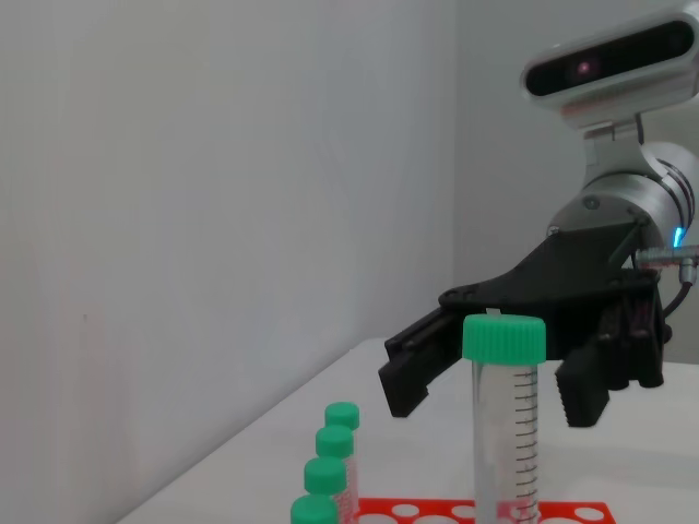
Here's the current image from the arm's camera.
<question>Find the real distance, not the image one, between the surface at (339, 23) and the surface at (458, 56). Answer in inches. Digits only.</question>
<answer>16</answer>
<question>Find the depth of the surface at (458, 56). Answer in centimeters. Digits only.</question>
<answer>113</answer>
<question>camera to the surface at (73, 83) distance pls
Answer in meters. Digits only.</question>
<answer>0.45</answer>
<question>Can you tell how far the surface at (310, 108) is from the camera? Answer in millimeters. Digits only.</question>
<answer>727</answer>
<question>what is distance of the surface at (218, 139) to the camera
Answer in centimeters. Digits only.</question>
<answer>58</answer>
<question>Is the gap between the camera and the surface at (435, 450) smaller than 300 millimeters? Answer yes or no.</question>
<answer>no</answer>
